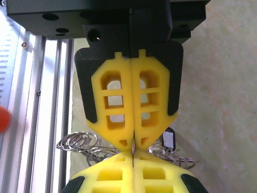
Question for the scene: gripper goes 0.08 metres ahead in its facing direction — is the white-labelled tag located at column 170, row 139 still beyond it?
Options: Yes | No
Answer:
Yes
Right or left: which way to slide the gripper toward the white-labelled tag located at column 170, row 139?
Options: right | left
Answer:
right
